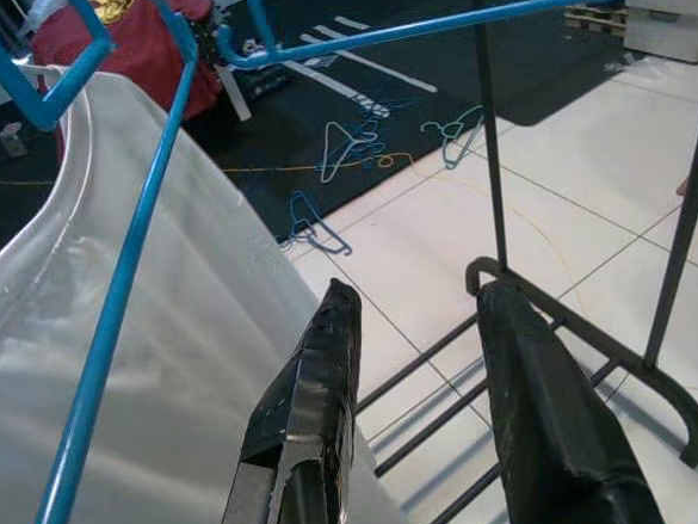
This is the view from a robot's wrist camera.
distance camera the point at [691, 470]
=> The depth is 68.6 cm.
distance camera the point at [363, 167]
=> The depth is 133.8 cm.
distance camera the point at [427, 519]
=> The depth is 73.2 cm.
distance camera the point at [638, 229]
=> The depth is 98.8 cm.
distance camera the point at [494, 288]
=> The depth is 9.0 cm.
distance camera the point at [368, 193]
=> The depth is 126.6 cm.
